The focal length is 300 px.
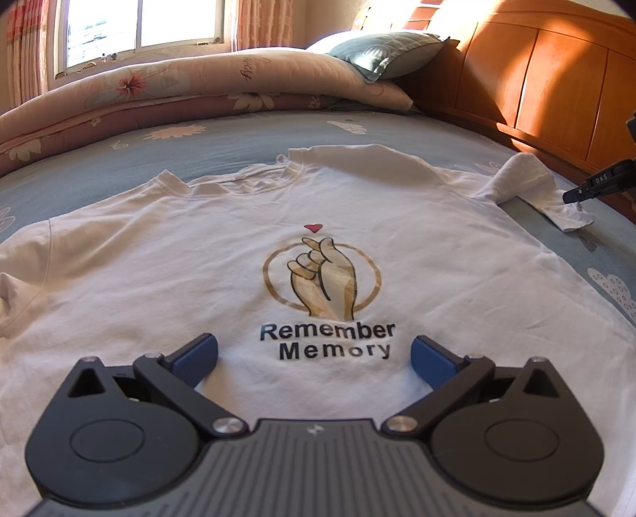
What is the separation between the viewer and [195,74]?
0.625 m

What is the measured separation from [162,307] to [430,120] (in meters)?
1.020

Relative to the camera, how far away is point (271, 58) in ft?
2.287

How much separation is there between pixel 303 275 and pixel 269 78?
763 millimetres

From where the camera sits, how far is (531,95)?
0.583 m

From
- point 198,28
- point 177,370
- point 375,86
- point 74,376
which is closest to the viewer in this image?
point 74,376

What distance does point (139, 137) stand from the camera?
55.2cm

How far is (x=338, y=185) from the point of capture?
1.034ft

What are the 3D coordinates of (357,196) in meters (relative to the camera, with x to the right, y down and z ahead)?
(0.044, -0.074, 0.294)

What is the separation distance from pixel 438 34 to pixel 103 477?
130.9 centimetres

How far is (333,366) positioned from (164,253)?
15.1 cm

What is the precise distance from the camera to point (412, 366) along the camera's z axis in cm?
13.7

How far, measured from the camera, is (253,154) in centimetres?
40.2

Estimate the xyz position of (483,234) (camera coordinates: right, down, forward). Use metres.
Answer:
(0.161, -0.033, 0.249)

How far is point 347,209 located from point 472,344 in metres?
0.168

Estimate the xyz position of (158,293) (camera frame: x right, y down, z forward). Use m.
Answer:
(-0.099, 0.016, 0.168)

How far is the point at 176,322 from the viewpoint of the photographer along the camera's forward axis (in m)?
0.151

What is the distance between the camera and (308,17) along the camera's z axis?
5.846 feet

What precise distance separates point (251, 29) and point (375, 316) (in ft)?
7.744

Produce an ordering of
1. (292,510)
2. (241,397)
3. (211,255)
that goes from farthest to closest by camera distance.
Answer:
(211,255)
(241,397)
(292,510)

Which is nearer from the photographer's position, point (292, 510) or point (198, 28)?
point (292, 510)

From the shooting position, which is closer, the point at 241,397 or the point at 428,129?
the point at 241,397

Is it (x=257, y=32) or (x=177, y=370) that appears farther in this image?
(x=257, y=32)
